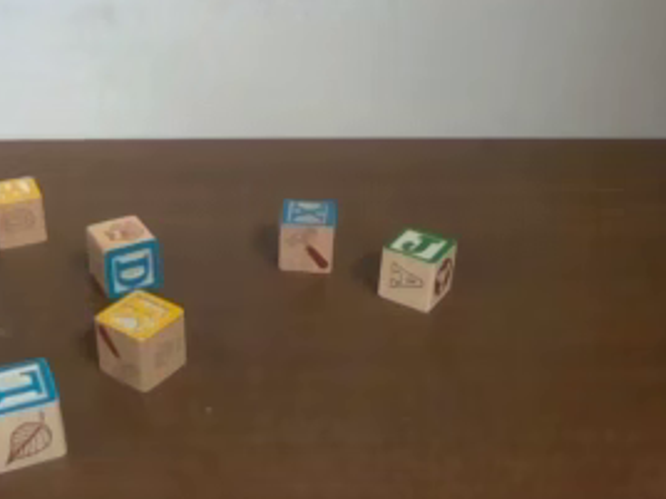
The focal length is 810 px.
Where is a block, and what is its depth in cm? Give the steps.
Pixel: (21, 400)
Edge pixels: (10, 365), (32, 464)
Size in the image = sqrt((32 - 10)^2 + (464 - 365)^2) = 101 px
Real size ≈ 4.1 cm
Depth = focal length * real size / size in the image = 810 * 4.1 / 101 = 32.9 cm
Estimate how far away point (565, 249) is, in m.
0.481
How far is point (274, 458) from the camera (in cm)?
33.5
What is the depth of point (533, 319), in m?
0.420
